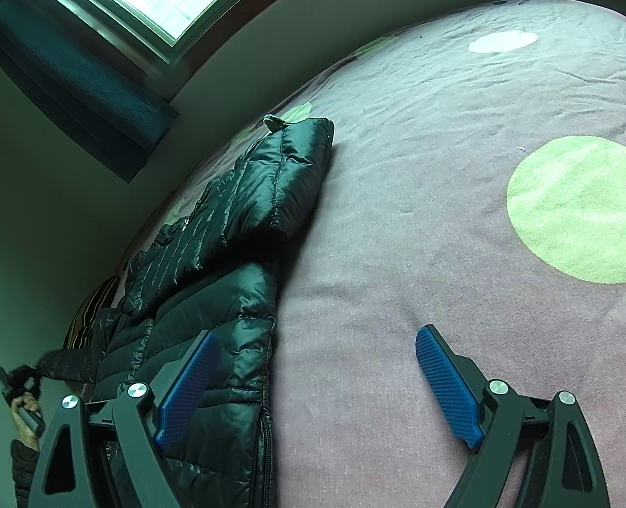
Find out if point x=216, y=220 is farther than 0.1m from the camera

Yes

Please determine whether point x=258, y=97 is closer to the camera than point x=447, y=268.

No

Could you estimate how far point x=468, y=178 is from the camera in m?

In this image, the depth of point x=468, y=178 is roughly 0.146m.

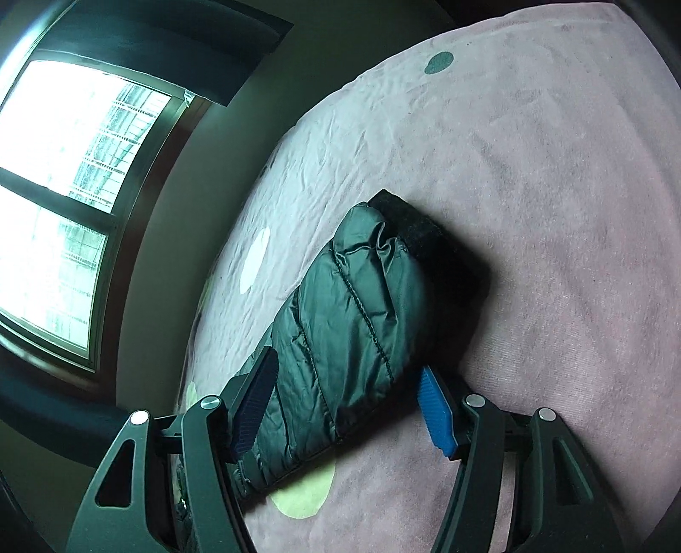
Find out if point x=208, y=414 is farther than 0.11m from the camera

No

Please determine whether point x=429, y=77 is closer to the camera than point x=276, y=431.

No

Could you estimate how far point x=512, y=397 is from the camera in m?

In this image, the depth of point x=512, y=397 is roughly 0.083m.

